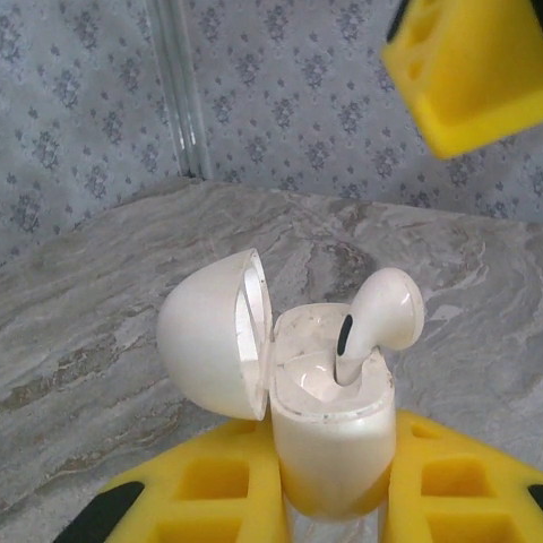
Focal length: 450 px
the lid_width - 19 mm.
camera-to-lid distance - 65 mm.
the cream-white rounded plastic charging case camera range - 62 mm.
